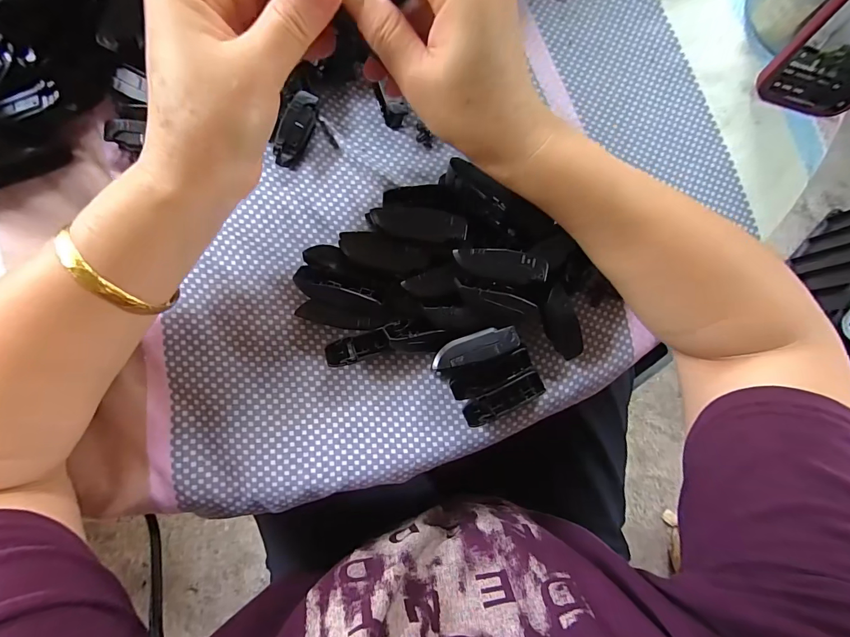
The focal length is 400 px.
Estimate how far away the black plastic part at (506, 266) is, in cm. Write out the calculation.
Edge pixels: (454, 258), (548, 272)
True size ≈ 5.4 cm
Apparent size = √((548 - 454)² + (272 - 258)²) = 95 px
Distance from the camera = focal length · true size / apparent size = 400 · 5.4 / 95 = 22.7 cm
